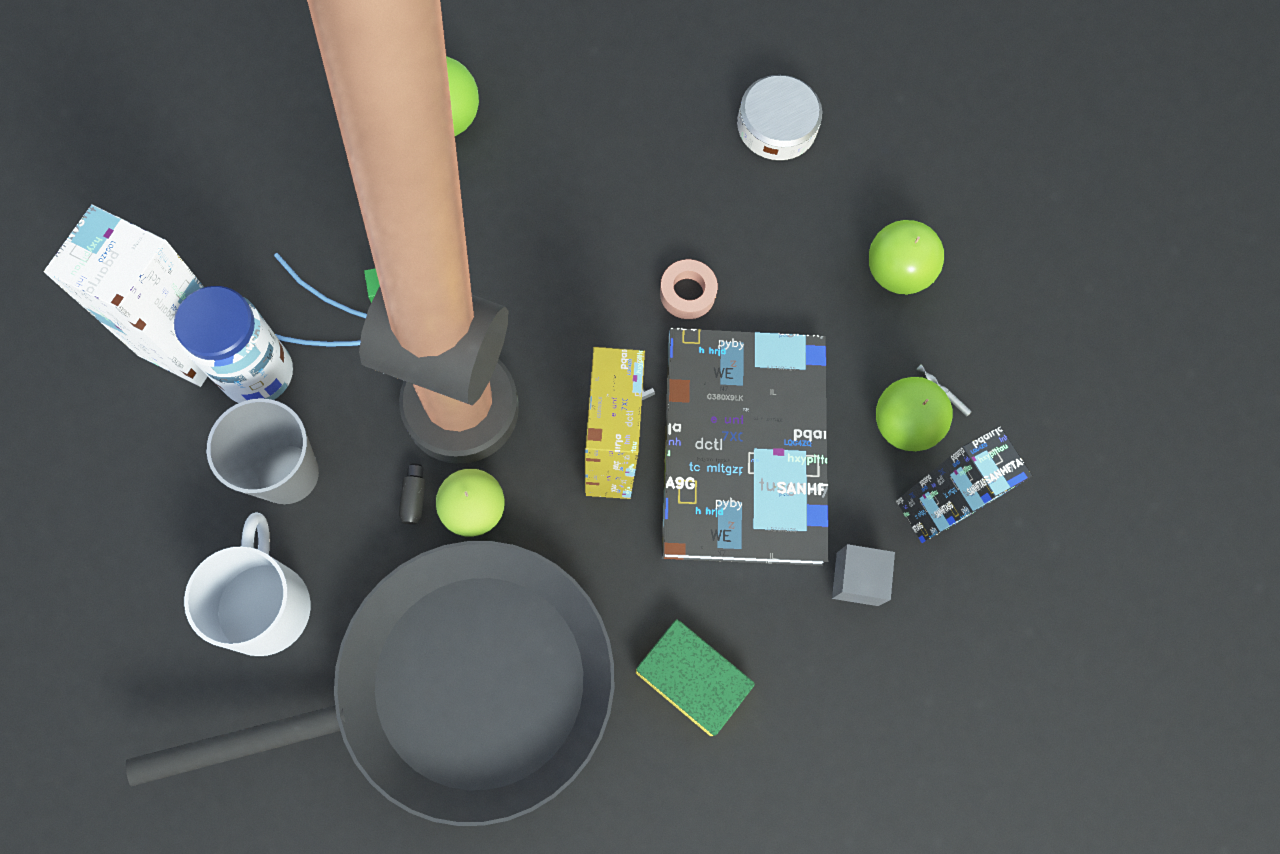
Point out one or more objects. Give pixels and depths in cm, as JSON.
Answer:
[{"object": "box", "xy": [128, 286], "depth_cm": 87.7}, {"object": "jar", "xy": [232, 344], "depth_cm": 92.9}]

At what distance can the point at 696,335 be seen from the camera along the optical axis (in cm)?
107.2

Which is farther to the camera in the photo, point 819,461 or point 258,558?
point 819,461

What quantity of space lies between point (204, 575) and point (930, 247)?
0.729 m

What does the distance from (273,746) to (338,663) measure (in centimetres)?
8.4

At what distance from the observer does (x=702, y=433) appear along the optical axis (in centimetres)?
104.4

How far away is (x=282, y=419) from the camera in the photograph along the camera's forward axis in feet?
3.227

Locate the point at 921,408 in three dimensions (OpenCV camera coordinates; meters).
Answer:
(0.259, -0.017, 1.017)

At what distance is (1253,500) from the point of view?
107.5cm

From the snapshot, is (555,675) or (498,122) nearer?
(555,675)

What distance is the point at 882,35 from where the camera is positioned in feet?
3.962

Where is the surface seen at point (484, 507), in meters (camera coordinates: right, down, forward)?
(-0.139, 0.072, 0.985)

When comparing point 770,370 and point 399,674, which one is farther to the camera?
point 770,370

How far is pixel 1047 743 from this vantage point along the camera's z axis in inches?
39.38

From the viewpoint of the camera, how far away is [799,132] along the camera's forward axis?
1.128 meters

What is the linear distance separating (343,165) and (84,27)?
32.2 centimetres

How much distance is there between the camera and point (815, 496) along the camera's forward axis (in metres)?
1.031

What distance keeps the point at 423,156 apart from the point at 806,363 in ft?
1.765
